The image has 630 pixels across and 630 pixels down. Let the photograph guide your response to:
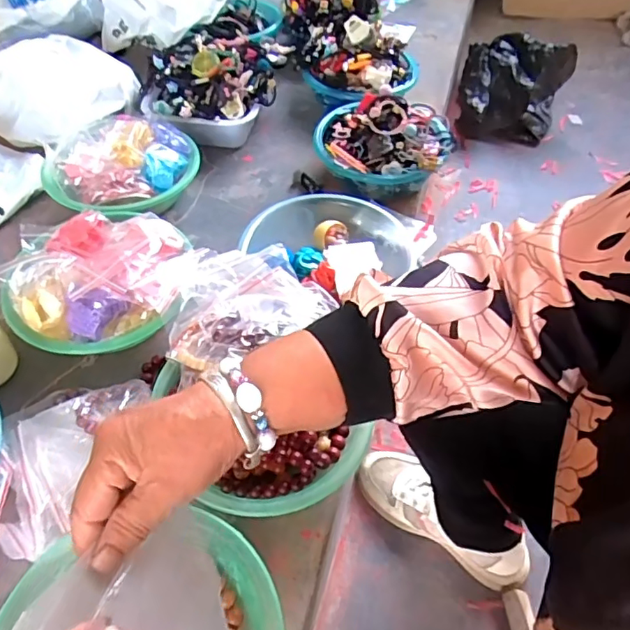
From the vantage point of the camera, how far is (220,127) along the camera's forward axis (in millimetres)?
938

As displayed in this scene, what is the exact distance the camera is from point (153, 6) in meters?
1.113

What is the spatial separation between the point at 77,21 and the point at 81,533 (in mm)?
1295

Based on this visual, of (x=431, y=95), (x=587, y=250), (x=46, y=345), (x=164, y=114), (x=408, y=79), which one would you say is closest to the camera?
(x=587, y=250)

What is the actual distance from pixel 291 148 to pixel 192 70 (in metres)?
0.231

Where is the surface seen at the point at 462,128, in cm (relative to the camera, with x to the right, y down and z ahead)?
(37.5, -47.5, 133.7)

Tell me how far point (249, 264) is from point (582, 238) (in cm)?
45.7

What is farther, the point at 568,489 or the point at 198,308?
the point at 198,308

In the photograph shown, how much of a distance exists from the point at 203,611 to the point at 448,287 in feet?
0.831

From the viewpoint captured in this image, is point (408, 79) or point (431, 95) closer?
point (408, 79)

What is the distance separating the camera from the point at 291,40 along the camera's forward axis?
3.872 ft

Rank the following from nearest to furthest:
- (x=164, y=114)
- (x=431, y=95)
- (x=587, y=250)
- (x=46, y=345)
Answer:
(x=587, y=250) < (x=46, y=345) < (x=164, y=114) < (x=431, y=95)

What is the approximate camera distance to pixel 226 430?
11.53 inches

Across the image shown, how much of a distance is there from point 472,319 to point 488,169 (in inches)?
42.30

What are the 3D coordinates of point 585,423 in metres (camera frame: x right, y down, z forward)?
(0.144, 0.057, 0.289)

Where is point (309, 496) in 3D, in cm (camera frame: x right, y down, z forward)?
(-0.6, 17.7, 53.3)

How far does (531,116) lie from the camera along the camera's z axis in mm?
1409

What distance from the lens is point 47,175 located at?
2.723ft

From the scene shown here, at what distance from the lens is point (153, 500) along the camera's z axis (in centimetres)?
28.0

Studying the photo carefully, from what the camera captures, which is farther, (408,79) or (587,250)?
(408,79)

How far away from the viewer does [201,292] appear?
65.9 cm

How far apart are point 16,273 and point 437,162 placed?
626 millimetres

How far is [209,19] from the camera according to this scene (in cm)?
118.9
